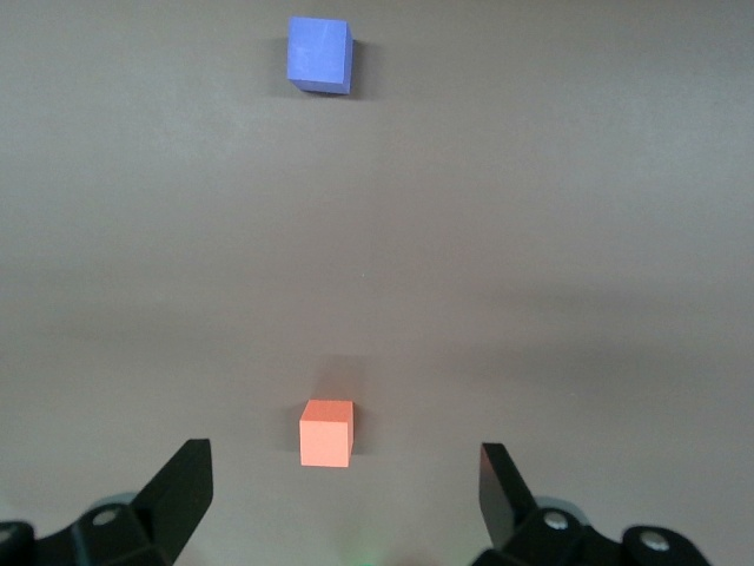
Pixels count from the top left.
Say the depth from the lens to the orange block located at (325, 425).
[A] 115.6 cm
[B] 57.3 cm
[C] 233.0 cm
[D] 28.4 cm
B
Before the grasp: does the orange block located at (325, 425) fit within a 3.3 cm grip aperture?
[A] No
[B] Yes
A
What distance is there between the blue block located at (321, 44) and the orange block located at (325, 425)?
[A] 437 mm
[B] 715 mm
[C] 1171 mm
A
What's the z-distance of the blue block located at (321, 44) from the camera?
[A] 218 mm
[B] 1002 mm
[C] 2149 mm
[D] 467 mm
D
